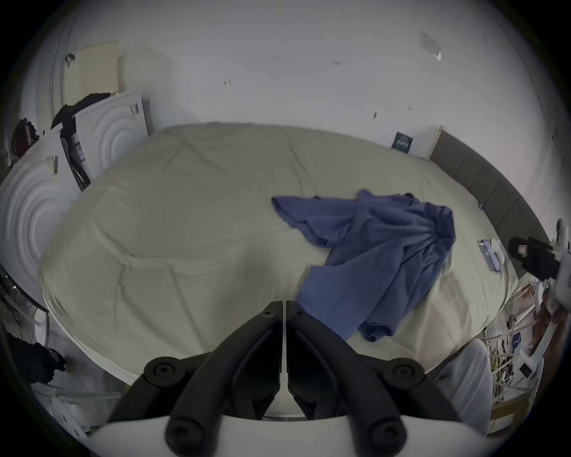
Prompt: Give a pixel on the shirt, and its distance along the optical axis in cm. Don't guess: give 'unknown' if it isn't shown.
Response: column 380, row 256, 25.5 centimeters

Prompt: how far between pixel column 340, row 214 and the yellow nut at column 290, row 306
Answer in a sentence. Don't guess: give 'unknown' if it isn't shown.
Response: unknown

